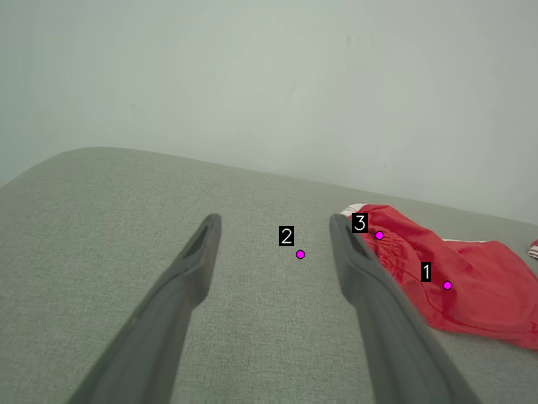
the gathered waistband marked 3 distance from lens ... 0.276 metres.
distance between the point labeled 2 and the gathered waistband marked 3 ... 0.083 metres.
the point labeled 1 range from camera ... 0.258 metres.
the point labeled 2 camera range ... 0.301 metres.
